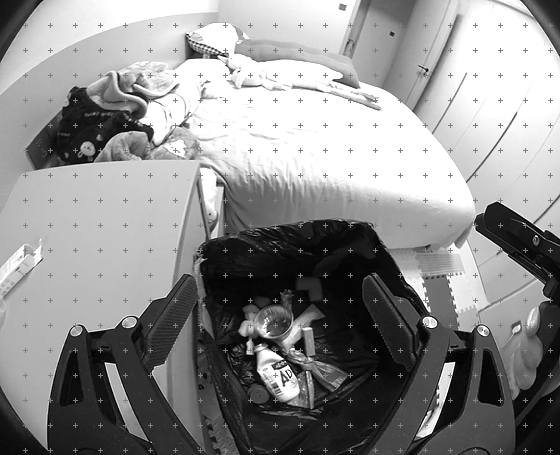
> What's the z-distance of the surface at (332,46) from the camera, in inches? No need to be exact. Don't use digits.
seventy-eight inches
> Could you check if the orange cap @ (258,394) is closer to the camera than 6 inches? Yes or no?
no
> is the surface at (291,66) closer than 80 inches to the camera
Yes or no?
yes
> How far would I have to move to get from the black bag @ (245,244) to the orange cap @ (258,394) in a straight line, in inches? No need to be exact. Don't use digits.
twelve inches
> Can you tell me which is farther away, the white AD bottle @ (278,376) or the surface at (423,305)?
the white AD bottle @ (278,376)
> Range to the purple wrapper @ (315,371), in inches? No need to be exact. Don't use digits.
fifteen inches
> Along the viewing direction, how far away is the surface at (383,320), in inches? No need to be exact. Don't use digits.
three inches
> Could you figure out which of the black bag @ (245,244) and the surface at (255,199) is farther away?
the surface at (255,199)
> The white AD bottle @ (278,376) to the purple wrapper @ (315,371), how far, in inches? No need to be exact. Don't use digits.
three inches
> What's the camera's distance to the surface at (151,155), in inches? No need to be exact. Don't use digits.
sixteen inches
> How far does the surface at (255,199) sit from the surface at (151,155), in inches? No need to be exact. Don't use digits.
sixteen inches
